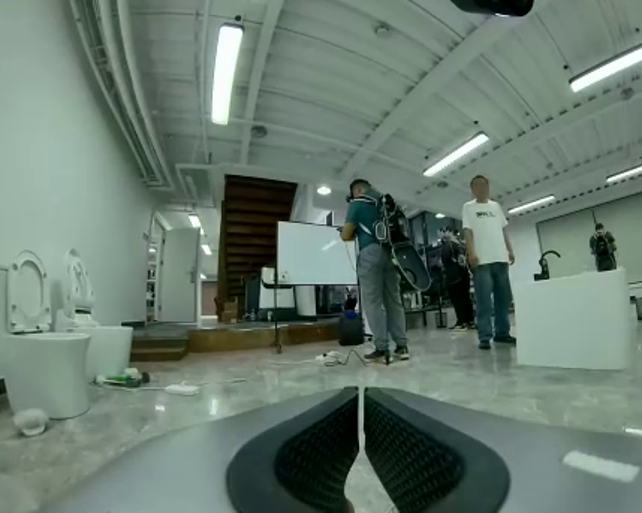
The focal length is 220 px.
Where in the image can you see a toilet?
[47,355]

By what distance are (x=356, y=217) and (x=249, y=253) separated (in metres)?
3.528

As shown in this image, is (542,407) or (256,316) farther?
(256,316)

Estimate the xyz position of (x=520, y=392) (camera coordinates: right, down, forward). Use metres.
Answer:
(0.927, 0.642, 0.689)

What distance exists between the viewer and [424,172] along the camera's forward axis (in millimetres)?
3299

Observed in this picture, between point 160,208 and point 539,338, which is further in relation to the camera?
point 160,208

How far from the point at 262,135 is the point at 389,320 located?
8.123 ft

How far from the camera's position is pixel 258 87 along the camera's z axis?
207.8 cm

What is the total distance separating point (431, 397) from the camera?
0.892m

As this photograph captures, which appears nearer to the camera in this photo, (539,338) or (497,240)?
(539,338)

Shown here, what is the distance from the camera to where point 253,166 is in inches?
134.16

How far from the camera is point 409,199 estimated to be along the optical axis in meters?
4.402

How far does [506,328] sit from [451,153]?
2438 mm

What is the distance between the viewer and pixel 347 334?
272.2 cm

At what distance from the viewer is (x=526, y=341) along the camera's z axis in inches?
40.51

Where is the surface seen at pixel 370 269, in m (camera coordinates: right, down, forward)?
(0.410, 0.109, 1.837)

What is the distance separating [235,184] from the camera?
3914mm

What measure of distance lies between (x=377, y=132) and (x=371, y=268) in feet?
6.844
